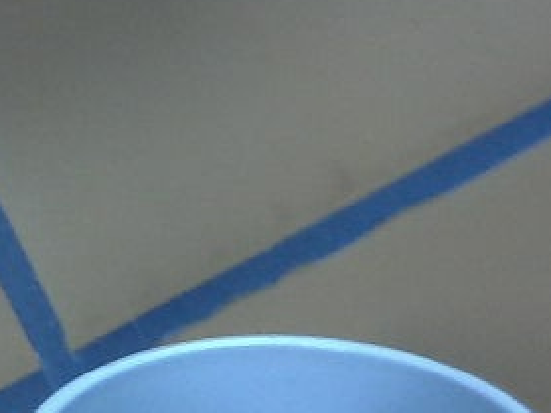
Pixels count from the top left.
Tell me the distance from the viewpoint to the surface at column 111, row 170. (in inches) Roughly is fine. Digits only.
10
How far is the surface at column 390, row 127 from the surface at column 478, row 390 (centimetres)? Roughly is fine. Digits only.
9
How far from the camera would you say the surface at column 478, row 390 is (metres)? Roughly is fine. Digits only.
0.20
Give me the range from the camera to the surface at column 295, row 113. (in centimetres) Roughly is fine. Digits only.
26
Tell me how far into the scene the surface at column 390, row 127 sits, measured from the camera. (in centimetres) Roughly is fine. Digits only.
26
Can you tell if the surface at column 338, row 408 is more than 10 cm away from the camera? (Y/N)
Y.
